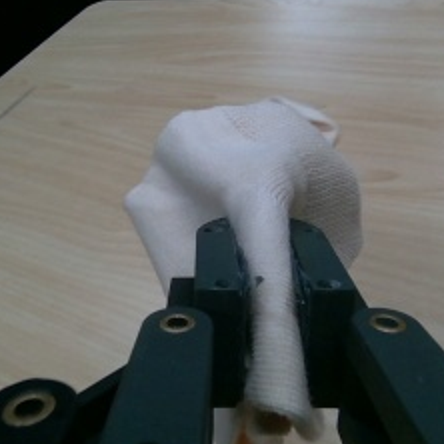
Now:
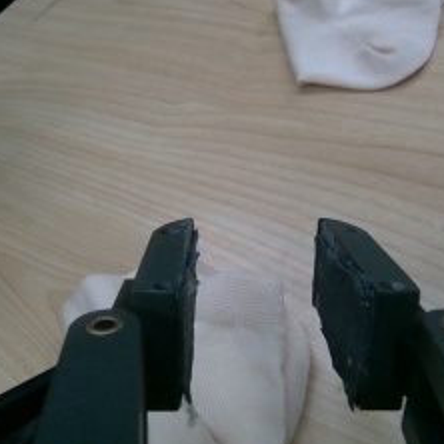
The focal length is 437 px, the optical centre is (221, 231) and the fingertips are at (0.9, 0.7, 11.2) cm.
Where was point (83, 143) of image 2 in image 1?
[30, 263]
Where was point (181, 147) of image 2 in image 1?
[117, 273]
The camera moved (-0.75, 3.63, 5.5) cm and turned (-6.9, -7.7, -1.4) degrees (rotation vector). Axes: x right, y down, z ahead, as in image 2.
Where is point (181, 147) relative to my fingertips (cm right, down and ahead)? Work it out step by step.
In image 1: (117, 273)
Lens distortion: small
Corrected for the turn = (117, 273) rotated by (6.9, 7.7, 1.4) degrees = (178, 218)
Parallax in y = 218 - 147 = 71 px
Pixels from centre = 218 - 231 = -13 px
Depth = (focal length × move down - pixels from centre × move ahead) / parallax = (437 × 3.63 - (-13) × 5.5) / 71 = (1586.31 - (-71.5)) / 71 = 1657.81 / 71 = 23.3 cm
Right of the camera = (x - centre x) × depth / focal length = (181 - 221) × 23.3 / 437 = -2.1 cm
Down from the camera = (y - centre y) × depth / focal length = (147 - 231) × 23.3 / 437 = -4.5 cm
From the fingertips = (right, down, depth) - fingertips = (-2.1, -4.5, 23.3) - (0.9, 0.7, 11.2) = (-3.0, -5.2, 12.1) cm
Is that point where the fingertips would close? no
